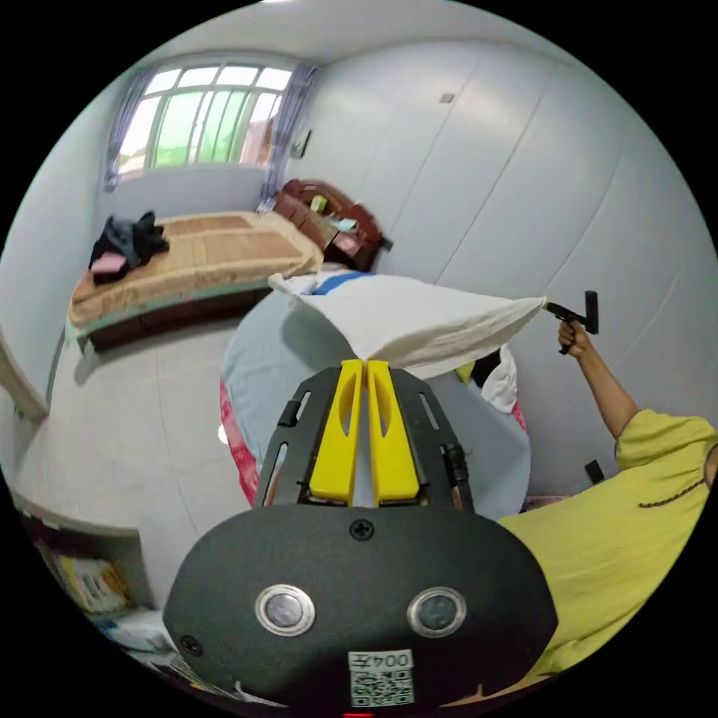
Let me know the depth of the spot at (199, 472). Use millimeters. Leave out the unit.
893
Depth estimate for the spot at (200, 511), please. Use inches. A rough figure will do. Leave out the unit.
30
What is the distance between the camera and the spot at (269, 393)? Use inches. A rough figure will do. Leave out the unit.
22
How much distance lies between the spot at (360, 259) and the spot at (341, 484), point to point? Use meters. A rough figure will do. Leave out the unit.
1.71
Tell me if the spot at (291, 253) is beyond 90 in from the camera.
Nope
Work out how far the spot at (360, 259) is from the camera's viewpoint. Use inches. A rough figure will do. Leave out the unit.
60
